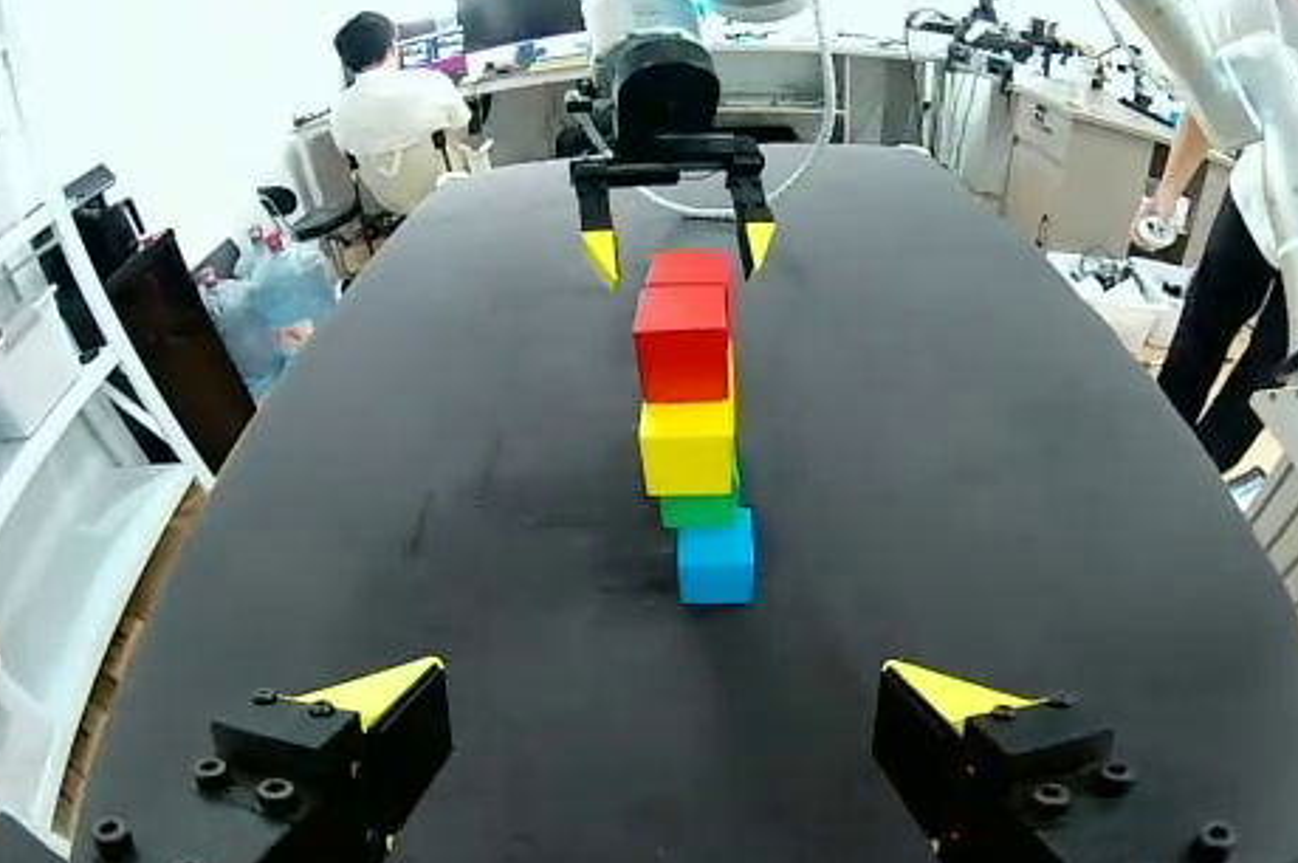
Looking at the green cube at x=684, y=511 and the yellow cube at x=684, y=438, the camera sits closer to the yellow cube.
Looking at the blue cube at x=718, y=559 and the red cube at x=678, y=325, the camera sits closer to the red cube.
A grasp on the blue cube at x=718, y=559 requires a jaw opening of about 30 millimeters.
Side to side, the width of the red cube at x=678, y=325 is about 30 millimeters.
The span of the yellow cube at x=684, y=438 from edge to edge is 30 millimeters.
